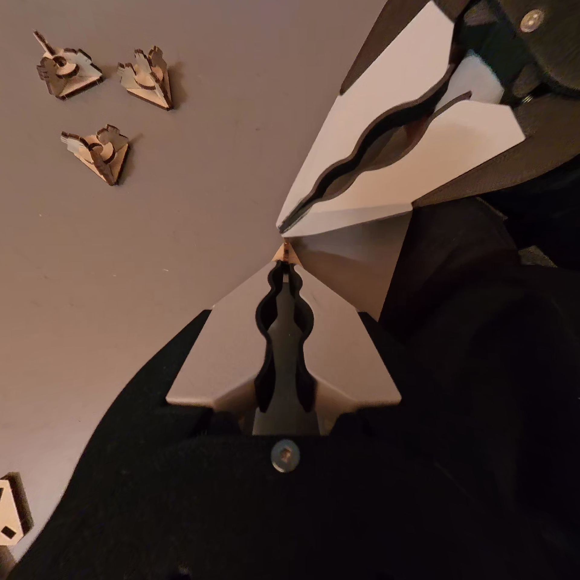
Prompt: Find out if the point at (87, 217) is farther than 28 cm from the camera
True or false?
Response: False

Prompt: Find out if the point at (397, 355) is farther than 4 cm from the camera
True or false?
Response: True

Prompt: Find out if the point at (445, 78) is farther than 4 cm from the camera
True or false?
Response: True

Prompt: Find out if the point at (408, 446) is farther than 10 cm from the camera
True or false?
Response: False

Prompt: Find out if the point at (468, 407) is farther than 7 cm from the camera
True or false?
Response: True

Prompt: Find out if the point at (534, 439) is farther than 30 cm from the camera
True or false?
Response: False

